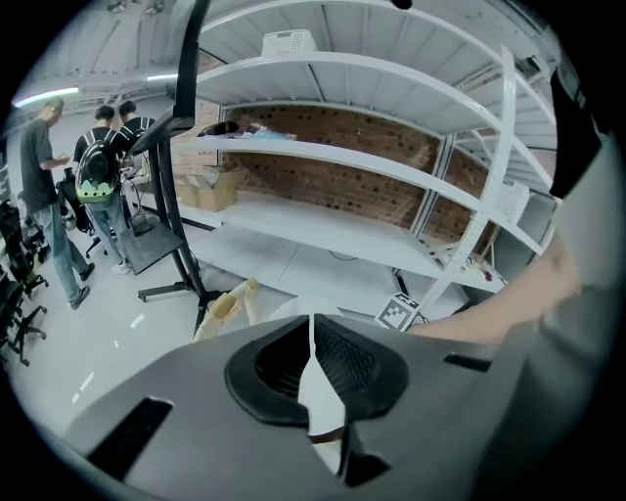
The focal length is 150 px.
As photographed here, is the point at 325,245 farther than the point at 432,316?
No

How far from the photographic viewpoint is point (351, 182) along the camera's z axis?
45.61 inches

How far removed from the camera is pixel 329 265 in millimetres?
1257

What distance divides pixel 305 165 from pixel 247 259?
0.929m

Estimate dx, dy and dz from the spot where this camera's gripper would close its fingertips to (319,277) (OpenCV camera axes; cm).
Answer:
(6.2, 18.8, 101.8)

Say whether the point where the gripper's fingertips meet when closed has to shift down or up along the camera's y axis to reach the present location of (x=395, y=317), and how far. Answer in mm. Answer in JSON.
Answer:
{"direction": "down", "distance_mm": 88}

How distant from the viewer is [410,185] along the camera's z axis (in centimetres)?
105.1

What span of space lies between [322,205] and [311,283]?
69.6 cm

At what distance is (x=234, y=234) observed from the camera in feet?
4.712

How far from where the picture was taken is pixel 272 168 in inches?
48.83

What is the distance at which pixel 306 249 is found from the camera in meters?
1.410

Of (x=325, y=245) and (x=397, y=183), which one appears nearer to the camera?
(x=325, y=245)

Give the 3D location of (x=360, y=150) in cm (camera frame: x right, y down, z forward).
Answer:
(39.5, -75.9, 101.6)

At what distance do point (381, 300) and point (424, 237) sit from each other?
2.274ft

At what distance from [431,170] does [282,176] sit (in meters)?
1.297

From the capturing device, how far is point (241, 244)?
1.317m

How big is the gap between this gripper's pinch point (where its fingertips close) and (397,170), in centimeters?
63.6

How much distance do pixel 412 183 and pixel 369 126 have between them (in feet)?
1.832

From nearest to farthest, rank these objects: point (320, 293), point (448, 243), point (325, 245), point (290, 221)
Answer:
point (325, 245) → point (290, 221) → point (320, 293) → point (448, 243)

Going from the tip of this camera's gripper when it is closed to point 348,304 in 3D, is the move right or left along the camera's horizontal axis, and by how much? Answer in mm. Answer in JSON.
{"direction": "right", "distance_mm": 255}

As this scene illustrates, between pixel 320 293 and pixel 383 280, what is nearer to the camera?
pixel 320 293

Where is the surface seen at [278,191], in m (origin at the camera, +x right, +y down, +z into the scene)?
(-0.303, -0.521, 1.335)

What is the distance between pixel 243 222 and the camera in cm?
81.5

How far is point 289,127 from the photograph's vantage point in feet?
3.388

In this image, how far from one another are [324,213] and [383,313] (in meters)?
0.923

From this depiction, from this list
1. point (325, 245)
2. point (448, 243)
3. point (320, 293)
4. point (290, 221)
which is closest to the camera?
point (325, 245)

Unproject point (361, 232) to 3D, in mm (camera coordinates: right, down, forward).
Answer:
(329, -90, 921)
